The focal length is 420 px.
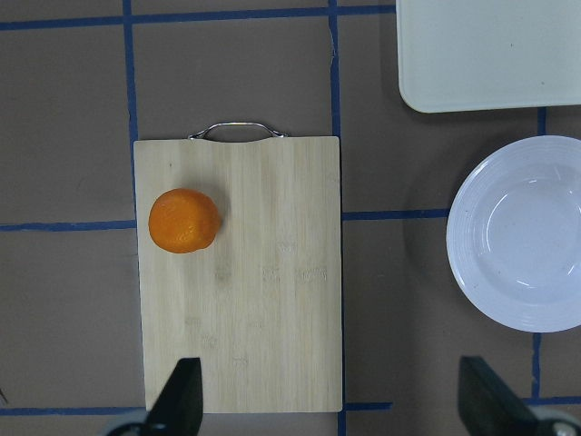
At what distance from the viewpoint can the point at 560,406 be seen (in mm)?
525

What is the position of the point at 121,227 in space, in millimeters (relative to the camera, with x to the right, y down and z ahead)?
(-213, 13, 517)

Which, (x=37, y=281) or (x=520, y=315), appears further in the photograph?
(x=37, y=281)

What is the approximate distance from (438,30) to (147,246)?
1.404ft

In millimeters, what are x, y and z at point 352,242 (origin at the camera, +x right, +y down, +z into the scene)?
(71, 31, 512)

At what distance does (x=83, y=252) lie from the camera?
1.707ft

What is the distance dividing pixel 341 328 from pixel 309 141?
0.229 m

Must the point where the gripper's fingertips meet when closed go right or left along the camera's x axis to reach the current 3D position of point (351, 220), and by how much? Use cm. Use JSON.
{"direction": "right", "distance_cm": 5.8}

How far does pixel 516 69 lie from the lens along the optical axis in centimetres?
48.9

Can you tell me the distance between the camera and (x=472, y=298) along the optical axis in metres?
0.485

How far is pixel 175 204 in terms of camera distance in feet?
1.453

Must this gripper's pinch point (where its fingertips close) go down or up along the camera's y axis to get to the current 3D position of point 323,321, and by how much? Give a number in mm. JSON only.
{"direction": "down", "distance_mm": 67}

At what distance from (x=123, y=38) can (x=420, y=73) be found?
1.161ft

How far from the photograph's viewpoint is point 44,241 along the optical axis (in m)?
0.520

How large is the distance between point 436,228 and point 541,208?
12.6 cm

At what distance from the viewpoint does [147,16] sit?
0.495 meters

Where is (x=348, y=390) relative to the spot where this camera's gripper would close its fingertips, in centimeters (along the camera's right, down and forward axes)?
(5.5, 15.8, 36.6)

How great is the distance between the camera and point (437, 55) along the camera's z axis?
489mm

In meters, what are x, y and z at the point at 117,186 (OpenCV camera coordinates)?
(-0.216, -0.037, 0.513)

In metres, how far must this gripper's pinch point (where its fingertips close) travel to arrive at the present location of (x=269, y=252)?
0.346

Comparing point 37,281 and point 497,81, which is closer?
point 497,81

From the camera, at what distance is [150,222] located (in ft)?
1.460

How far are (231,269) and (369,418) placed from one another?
0.258 metres

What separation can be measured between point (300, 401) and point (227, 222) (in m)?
0.237
